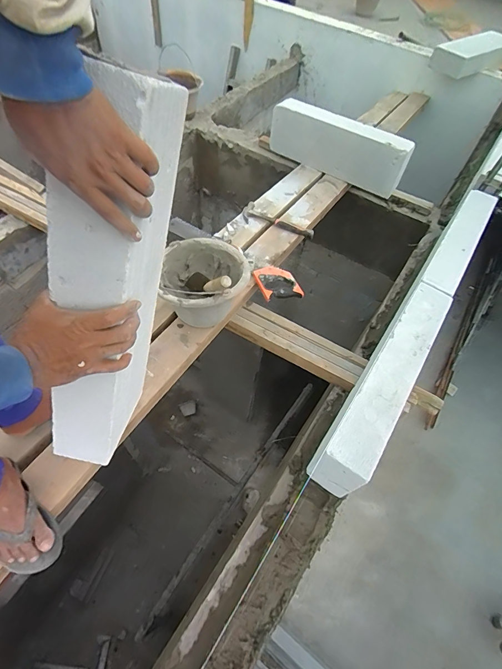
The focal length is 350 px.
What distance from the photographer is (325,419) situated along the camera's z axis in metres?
0.957

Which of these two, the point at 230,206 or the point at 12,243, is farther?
the point at 230,206

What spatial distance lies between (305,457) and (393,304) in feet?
2.153

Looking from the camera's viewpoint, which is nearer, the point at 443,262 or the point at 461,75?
the point at 443,262

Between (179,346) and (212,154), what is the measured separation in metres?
1.339

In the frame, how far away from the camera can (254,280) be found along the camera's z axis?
1127 millimetres

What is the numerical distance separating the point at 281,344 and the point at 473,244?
27.01 inches

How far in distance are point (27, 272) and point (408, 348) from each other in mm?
1440

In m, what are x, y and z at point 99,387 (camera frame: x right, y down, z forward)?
(-0.231, 0.081, 0.535)

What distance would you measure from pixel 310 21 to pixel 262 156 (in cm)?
111.2

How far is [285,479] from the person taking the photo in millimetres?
882

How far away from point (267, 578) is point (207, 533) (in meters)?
1.577

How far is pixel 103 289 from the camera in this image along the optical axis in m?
0.450

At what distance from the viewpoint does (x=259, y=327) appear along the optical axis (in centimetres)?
109.2

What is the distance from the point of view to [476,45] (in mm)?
2015

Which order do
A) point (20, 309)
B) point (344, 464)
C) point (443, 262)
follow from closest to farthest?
point (344, 464), point (443, 262), point (20, 309)

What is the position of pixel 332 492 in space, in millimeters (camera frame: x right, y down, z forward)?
(191, 370, 821)

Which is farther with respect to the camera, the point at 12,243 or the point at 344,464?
the point at 12,243

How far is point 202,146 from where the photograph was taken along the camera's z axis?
1.863m

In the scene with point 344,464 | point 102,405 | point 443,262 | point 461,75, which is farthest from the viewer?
point 461,75

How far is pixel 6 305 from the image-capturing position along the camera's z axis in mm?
1410

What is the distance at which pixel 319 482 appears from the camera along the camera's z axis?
2.759ft

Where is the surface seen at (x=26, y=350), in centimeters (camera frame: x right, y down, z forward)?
(-26.7, 1.9, 41.7)
